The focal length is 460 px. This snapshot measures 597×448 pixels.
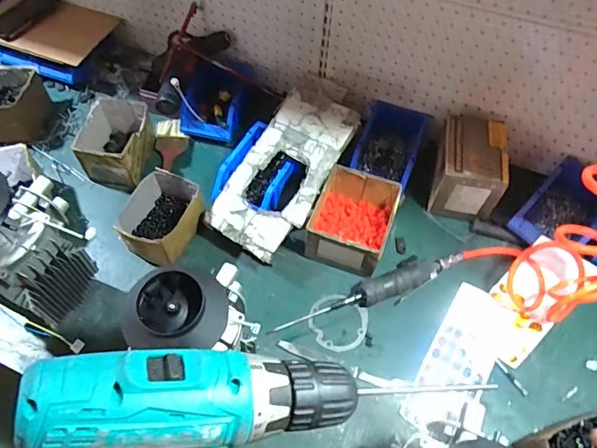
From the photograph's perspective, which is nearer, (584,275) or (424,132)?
(584,275)

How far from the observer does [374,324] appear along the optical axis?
797 mm

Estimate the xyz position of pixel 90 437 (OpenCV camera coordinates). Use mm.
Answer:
(-100, 103, 216)

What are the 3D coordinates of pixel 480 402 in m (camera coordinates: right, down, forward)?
(0.286, 0.282, 0.735)

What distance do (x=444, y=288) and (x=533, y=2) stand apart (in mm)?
472

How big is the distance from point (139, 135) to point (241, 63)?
0.297 meters

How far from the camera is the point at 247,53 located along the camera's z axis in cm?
101.0

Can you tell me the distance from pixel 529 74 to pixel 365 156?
0.327 m

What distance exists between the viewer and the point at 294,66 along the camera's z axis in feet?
3.247

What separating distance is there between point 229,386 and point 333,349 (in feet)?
1.807

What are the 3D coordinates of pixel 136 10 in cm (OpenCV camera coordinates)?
(-38.7, -50.8, 107.4)

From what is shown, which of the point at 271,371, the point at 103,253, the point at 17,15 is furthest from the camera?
the point at 17,15

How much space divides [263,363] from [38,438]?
117 mm

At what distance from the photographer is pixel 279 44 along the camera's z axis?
958 millimetres

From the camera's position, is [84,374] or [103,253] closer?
[84,374]

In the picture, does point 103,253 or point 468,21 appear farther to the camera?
point 103,253

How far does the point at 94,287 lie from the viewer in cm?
80.5

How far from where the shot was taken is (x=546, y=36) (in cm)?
73.9

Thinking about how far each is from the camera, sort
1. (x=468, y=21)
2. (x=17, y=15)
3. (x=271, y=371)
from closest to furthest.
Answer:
(x=271, y=371) → (x=468, y=21) → (x=17, y=15)

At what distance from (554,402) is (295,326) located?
1.386ft

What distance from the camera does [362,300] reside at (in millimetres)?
796

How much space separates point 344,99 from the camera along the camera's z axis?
0.946 metres

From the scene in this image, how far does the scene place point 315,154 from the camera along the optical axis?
82.5cm
